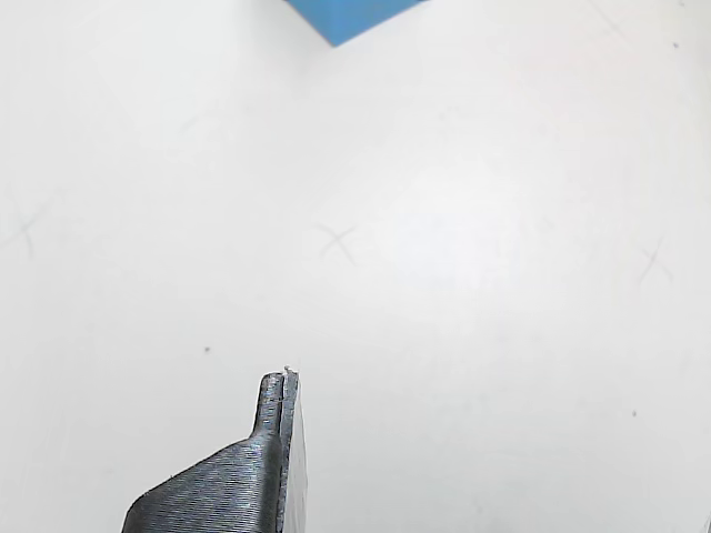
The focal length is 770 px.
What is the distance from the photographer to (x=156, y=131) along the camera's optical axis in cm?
22.2

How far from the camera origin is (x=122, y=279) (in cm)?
20.3

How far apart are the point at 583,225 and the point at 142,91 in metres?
0.143

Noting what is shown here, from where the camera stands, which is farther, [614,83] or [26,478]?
[614,83]

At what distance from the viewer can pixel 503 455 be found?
19.2 centimetres

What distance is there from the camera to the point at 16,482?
177 millimetres

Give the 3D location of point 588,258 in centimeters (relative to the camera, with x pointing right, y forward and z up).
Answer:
(6.2, 21.6, 0.3)

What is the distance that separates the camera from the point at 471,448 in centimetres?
19.2

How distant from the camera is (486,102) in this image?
9.25 inches

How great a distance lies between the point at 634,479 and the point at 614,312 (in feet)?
0.160

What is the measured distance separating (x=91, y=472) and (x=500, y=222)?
134 millimetres

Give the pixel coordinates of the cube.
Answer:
(346, 12)

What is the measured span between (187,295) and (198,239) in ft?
0.056

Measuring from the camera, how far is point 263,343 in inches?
7.82

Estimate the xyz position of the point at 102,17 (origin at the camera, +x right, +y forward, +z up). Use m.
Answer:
(-0.096, 0.240, 0.089)

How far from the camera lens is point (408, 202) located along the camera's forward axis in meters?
0.219
